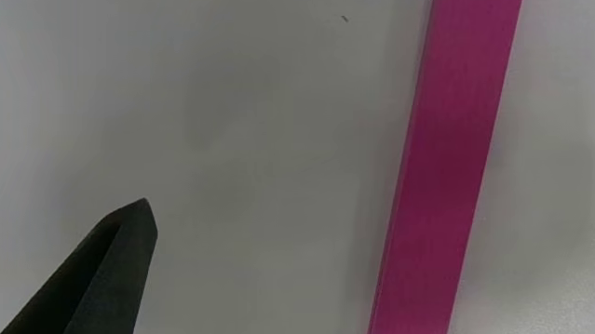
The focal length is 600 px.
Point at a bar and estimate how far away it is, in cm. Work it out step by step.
Location: (441, 192)
Edges: (400, 172), (480, 190)
Apparent size = sqrt((480 - 400)^2 + (190 - 172)^2) = 82 px
Actual size: about 1.9 cm
Distance from the camera = focal length * actual size / apparent size = 600 * 1.9 / 82 = 13.9 cm
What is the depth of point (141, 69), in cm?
13.7
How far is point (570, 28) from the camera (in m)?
0.14
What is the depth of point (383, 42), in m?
0.14
